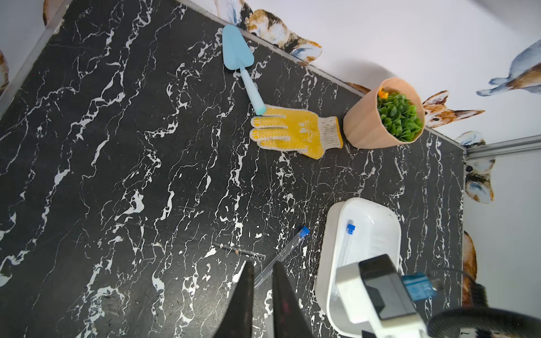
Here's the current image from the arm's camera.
> If objects were handed over in order from the top of the image to the bottom, which of the yellow glove or the light-blue trowel would be handed over first?
The light-blue trowel
> If the gripper drifted off the potted plant and ended up over the yellow glove, which way did it drift, left or right?
Left
> Sweeping the light-blue trowel farther from the potted plant: fingers go on which side of the light-blue trowel, right or left, in the camera view?
Right
> Hit the white tray near (376, 234) from its left side, as seen in the image: would it move toward the picture's middle?
No
> Reading the picture as a north-up map, is the yellow glove further south than the light-blue trowel?
Yes
